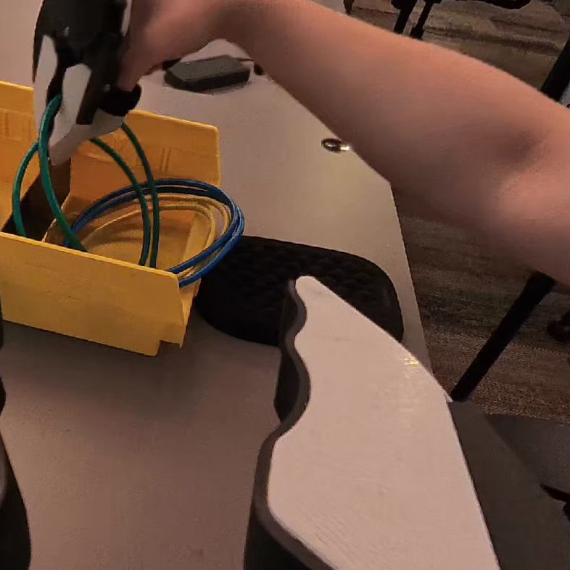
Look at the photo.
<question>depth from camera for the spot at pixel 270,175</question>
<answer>roughly 70.8 cm</answer>
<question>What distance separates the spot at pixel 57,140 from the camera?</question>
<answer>roughly 43.9 cm</answer>
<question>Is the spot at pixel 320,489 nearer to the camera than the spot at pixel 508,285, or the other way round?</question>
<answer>the spot at pixel 320,489</answer>
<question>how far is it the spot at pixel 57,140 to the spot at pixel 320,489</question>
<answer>roughly 43.0 cm</answer>
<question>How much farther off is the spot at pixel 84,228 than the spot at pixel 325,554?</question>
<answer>roughly 47.4 cm</answer>
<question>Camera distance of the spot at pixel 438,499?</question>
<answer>roughly 8.0 cm</answer>
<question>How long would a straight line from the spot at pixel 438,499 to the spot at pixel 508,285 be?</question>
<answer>roughly 194.9 cm</answer>
